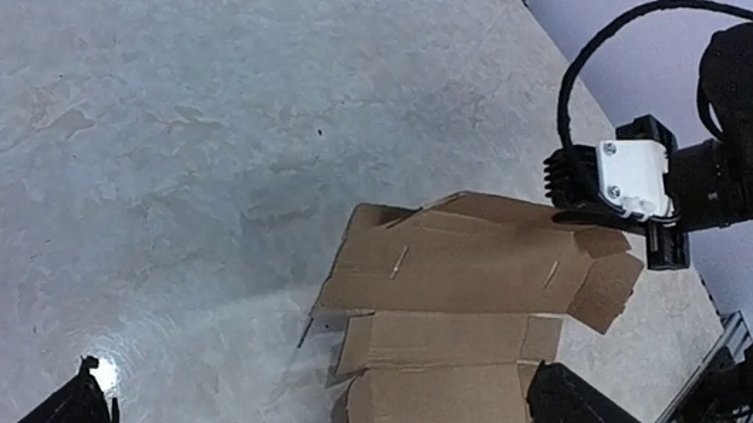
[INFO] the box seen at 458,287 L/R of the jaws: Right
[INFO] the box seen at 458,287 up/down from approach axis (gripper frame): Down 6.6 inches
